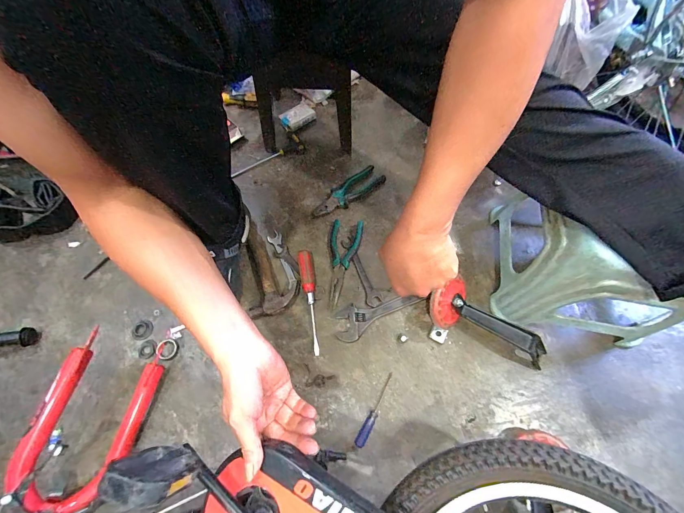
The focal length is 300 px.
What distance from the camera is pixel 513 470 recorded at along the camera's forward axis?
32.3 centimetres

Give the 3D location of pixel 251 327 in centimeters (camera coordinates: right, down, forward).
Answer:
(-11.3, 8.8, 37.7)

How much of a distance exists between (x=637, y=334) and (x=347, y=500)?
549 mm

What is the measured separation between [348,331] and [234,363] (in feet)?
0.85

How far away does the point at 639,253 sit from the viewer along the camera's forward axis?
15.69 inches

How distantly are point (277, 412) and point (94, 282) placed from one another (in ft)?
1.66

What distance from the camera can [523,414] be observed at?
0.53m

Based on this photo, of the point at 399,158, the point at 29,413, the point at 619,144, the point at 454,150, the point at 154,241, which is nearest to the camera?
the point at 454,150

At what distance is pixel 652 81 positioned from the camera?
49.5 centimetres

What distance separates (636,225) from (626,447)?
38.2 cm

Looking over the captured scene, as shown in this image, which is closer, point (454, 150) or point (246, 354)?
point (454, 150)

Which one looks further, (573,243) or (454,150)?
(573,243)

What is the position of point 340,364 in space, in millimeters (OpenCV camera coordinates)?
(-3, 197, 555)

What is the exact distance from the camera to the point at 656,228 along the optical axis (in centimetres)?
38.9

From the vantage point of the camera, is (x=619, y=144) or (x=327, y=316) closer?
(x=619, y=144)

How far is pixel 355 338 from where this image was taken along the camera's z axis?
1.844 feet

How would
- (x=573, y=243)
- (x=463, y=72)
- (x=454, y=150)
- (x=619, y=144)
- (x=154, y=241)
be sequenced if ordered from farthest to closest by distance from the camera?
(x=573, y=243) > (x=619, y=144) > (x=154, y=241) > (x=454, y=150) > (x=463, y=72)

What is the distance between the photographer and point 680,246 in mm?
380

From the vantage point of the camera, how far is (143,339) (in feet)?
1.85

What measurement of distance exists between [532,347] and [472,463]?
0.28m

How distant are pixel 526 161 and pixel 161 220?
493mm

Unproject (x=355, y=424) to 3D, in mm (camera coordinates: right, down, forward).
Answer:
(23, 285, 517)

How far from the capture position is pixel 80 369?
0.47 meters
